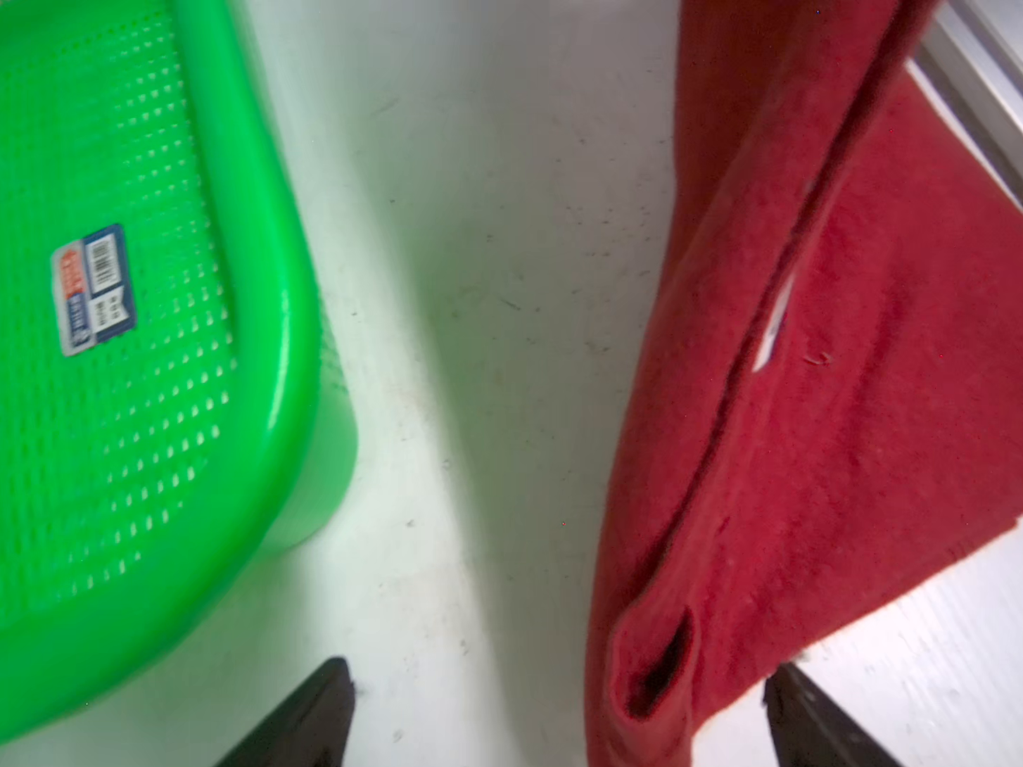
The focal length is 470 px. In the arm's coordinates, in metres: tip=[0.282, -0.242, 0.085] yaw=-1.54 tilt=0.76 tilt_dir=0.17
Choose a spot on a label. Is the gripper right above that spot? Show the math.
Label: pixel (90, 268)
Where the gripper would land: (592, 632)
Gap right in the picture ≈ -0.219 m
Gap up in the picture ≈ 0.140 m
Picture right, in the arm's axes = (cos(yaw), sin(yaw)) = (cos(-1.54), sin(-1.54)) = (0.031, -1.000)
Picture up, in the arm's axes = (-sin(yaw), cos(yaw)) = (1.000, 0.031)
Move = gap right × picture right + gap up × picture up = -0.219 × (0.031, -1.000) + 0.140 × (1.000, 0.031) = (0.133, 0.223) m
New position = tip + move = (0.282, -0.242) + (0.133, 0.223) = (0.415, -0.019) m
Distance to move = √(0.133² + 0.223²) = 0.260 m
Lined up (within 0.02 m)? 0.260 ≥ 0.02, so no
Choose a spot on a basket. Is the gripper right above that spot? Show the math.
Basket: pixel (123, 391)
Where the gripper would land: (592, 632)
Gap right in the picture ≈ -0.187 m
Gap up in the picture ≈ 0.085 m
Picture right, in the arm's axes = (cos(yaw), sin(yaw)) = (cos(-1.54), sin(-1.54)) = (0.031, -1.000)
Picture up, in the arm's axes = (-sin(yaw), cos(yaw)) = (1.000, 0.031)
Move = gap right × picture right + gap up × picture up = -0.187 × (0.031, -1.000) + 0.085 × (1.000, 0.031) = (0.079, 0.190) m
New position = tip + move = (0.282, -0.242) + (0.079, 0.190) = (0.361, -0.052) m
Distance to move = √(0.079² + 0.190²) = 0.206 m
Lined up (within 0.02 m)? 0.206 ≥ 0.02, so no
